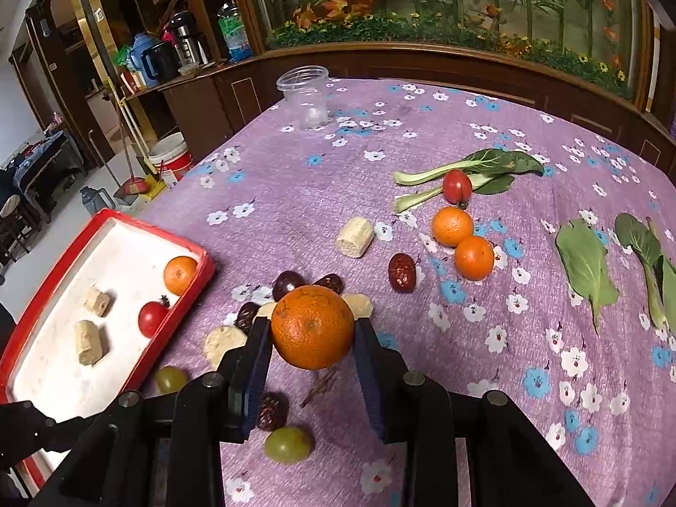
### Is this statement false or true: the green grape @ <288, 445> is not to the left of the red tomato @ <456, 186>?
false

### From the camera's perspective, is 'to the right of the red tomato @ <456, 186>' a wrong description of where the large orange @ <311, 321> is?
yes

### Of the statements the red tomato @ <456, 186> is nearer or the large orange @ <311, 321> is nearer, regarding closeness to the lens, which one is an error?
the red tomato is nearer

